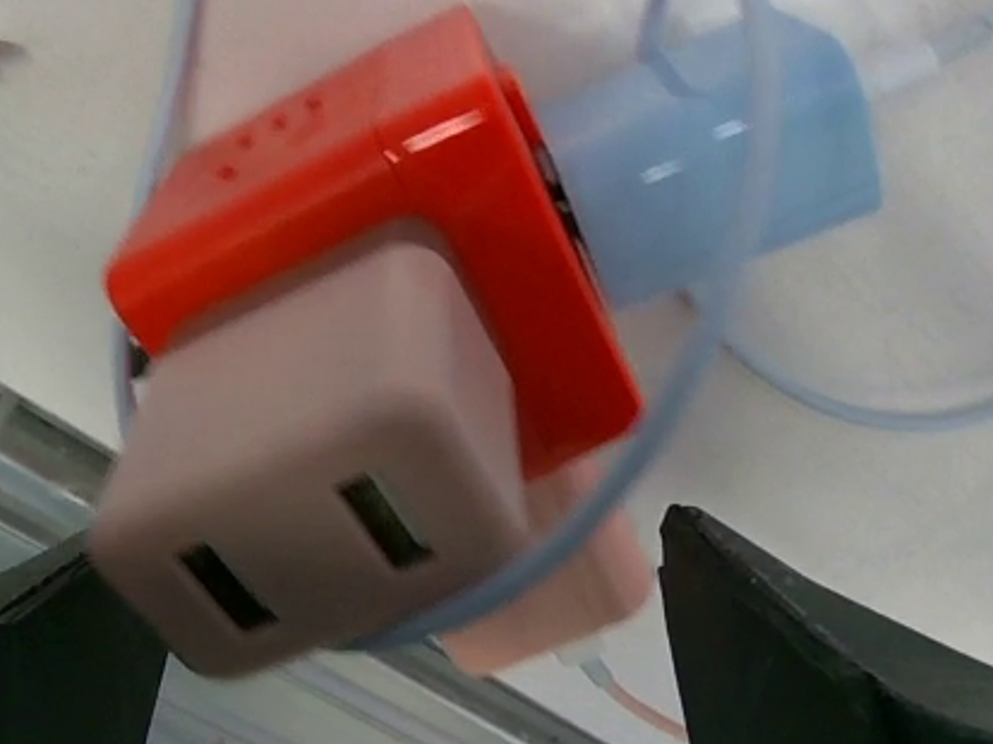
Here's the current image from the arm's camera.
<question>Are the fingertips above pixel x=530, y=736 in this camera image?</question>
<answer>Yes</answer>
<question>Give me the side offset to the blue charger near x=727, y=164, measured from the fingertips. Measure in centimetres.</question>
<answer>4.2 centimetres right</answer>
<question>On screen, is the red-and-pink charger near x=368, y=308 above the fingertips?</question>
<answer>Yes</answer>
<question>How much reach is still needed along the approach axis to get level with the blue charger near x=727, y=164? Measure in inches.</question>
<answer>Approx. 1.0 inches</answer>
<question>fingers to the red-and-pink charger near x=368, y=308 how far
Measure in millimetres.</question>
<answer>Approx. 57 millimetres</answer>
